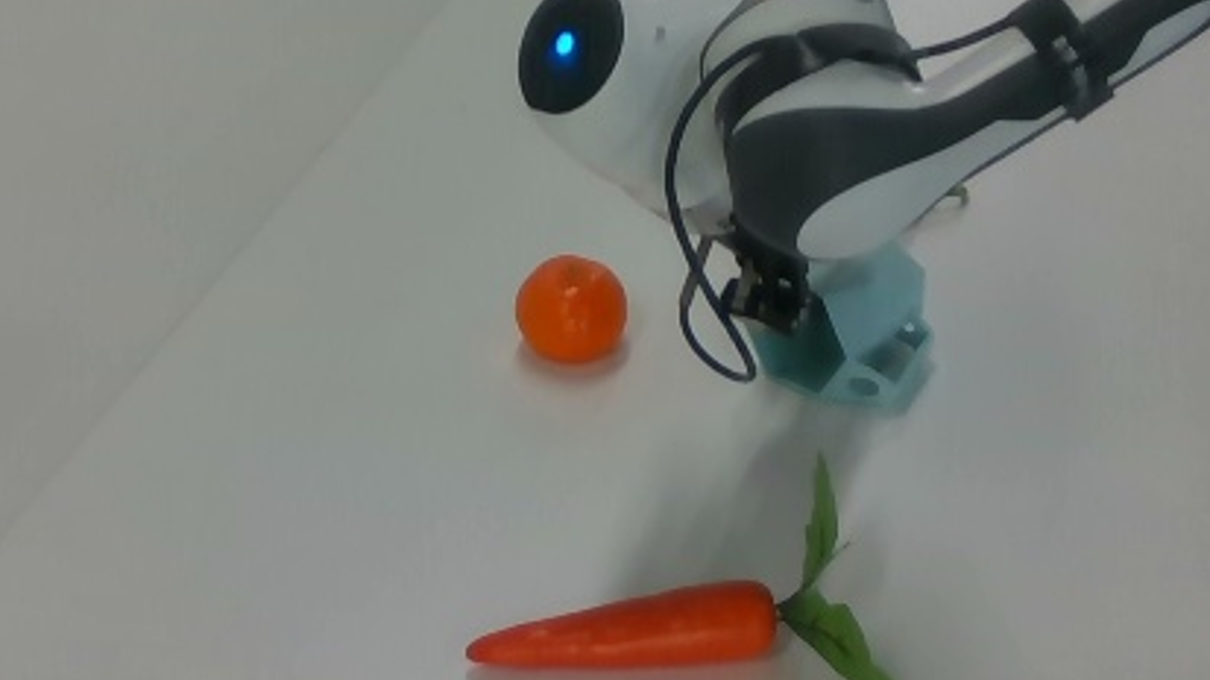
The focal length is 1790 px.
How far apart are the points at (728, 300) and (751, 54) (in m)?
0.25
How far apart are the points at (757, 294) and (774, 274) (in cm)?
3.0
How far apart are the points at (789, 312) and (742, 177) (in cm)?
27.8
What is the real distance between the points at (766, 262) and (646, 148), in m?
0.20
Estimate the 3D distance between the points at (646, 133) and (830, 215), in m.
0.11
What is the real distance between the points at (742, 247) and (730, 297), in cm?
3.8
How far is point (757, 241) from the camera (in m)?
1.03
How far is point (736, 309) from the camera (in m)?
1.07
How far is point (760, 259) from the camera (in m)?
1.06
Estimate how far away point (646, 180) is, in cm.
93.1
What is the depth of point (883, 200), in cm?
82.2
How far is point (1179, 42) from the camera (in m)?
0.81
